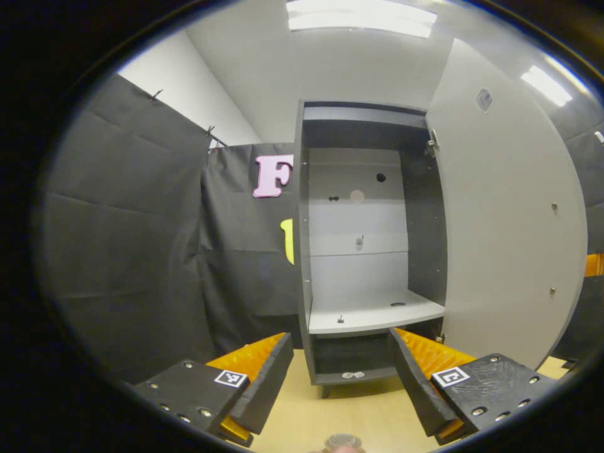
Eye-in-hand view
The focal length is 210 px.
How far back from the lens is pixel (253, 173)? approx. 1174mm
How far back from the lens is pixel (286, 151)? approx. 1220mm
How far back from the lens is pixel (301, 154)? approx. 431mm
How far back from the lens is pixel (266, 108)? approx. 2195mm
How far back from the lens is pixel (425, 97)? approx. 1563mm
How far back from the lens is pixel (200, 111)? approx. 1371mm
